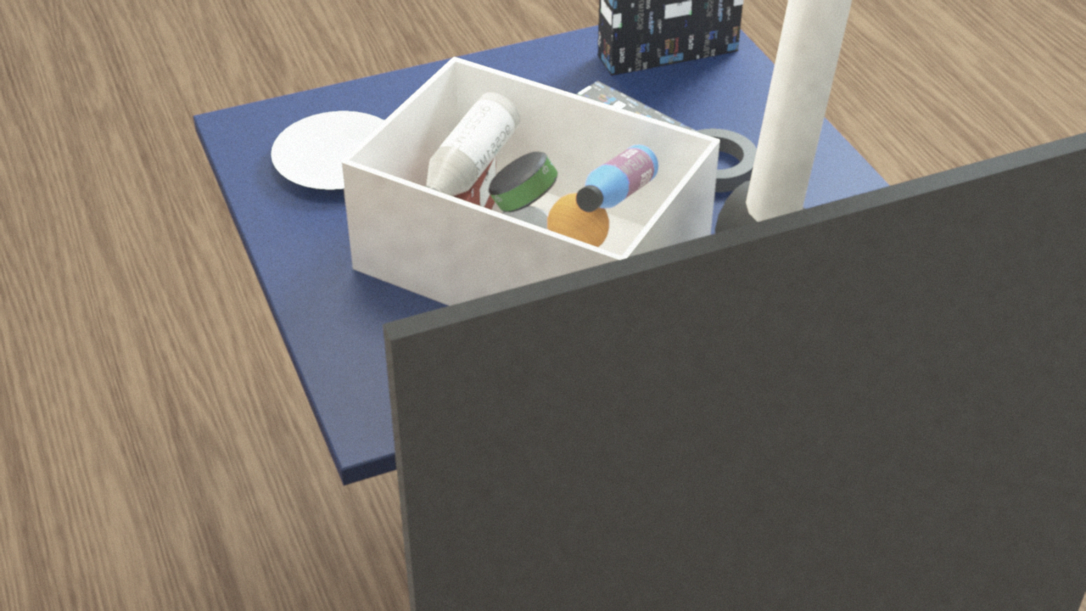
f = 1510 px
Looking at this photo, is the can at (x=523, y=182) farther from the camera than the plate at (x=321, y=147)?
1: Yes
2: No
2
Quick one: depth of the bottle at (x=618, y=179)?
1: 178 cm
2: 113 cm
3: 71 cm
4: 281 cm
1
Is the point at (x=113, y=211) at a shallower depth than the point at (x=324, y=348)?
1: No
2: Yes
1
